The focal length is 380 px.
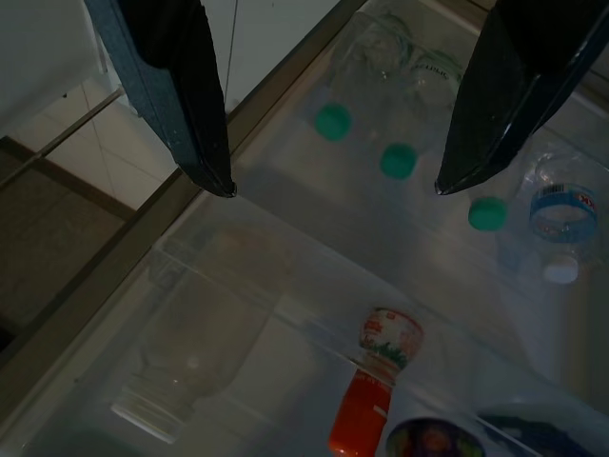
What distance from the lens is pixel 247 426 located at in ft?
0.912

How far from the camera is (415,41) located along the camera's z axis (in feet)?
1.263

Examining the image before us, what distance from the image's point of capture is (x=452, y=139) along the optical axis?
0.102 m

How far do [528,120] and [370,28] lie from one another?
36.9 cm

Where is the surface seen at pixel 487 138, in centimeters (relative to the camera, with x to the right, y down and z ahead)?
(3.9, -2.1, 8.1)

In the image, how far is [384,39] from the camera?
385 mm

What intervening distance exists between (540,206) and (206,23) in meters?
0.434

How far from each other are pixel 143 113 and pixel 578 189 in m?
0.449

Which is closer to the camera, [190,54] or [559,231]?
[190,54]

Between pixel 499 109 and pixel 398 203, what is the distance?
306 millimetres

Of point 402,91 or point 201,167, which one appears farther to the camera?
point 402,91

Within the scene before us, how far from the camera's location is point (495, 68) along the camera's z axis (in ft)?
0.253

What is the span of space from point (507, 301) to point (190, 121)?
39.6 cm

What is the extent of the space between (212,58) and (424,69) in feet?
1.163

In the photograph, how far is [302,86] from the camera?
35.5 cm

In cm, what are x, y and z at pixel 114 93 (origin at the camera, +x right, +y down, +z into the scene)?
(-58.4, -42.9, 114.4)

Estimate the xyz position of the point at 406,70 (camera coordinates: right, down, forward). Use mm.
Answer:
(103, -167, 385)

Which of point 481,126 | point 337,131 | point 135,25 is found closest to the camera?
point 135,25

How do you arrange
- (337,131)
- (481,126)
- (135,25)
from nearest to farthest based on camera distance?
1. (135,25)
2. (481,126)
3. (337,131)

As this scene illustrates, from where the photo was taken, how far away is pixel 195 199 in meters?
0.240

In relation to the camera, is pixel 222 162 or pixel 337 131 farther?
pixel 337 131

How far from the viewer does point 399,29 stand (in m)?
0.384

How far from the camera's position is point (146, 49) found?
0.206 feet
